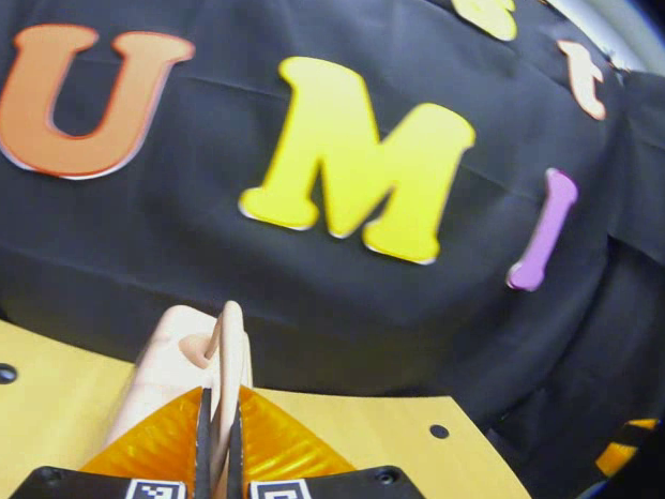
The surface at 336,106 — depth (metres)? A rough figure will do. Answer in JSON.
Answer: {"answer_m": 0.47}
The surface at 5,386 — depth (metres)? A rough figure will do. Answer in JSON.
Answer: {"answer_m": 0.27}
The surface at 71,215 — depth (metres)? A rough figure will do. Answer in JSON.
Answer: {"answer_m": 0.38}
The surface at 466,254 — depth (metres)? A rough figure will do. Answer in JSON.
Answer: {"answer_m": 0.62}
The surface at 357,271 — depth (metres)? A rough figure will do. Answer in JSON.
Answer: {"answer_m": 0.56}
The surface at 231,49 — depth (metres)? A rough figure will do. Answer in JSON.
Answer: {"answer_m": 0.40}
